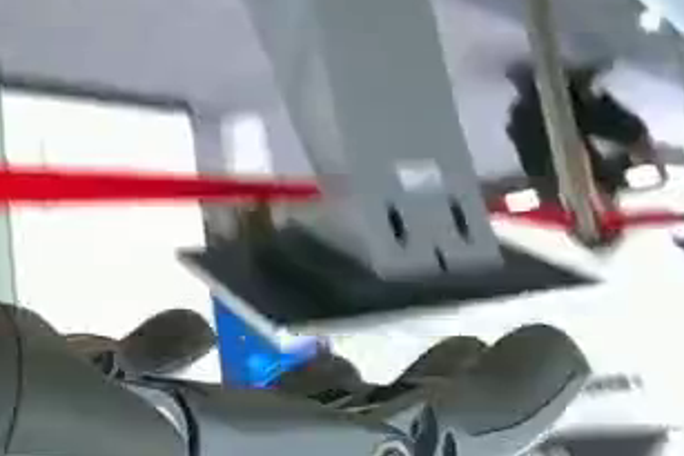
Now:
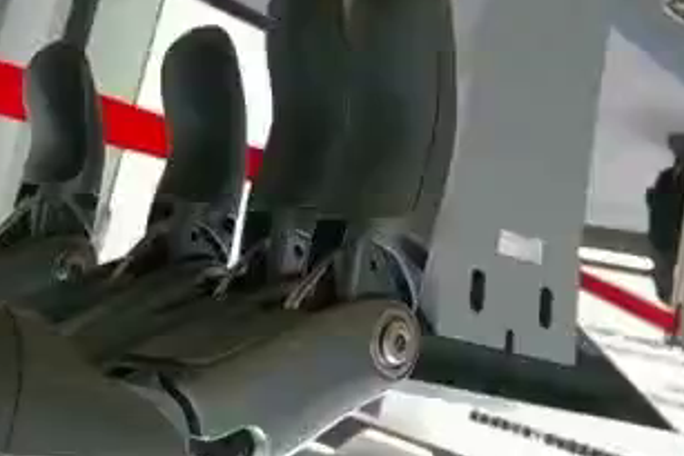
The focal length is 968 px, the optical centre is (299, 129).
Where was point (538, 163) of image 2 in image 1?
[407, 101]
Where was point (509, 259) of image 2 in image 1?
[414, 193]
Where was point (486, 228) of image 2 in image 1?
[384, 171]
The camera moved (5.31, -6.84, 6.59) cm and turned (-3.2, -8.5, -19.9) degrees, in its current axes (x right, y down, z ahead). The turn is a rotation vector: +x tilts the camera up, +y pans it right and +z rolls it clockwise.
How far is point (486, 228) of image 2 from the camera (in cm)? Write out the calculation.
In image 1: (384, 171)
Lens distortion: small
With the camera's turn undone = (384, 171) rotated by (3.2, 8.5, 19.9) degrees = (518, 170)
Disparity in y = 170 - 228 = -58 px
Pixels from centre = 170 - 129 = 41 px
Depth = (focal length * move down - pixels from centre * move ahead) / disparity = (968 * (-6.84) - 41 * 6.59) / (-58) = (-6621.12 - 270.19) / (-58) = -6891.31 / (-58) = 118.8 cm
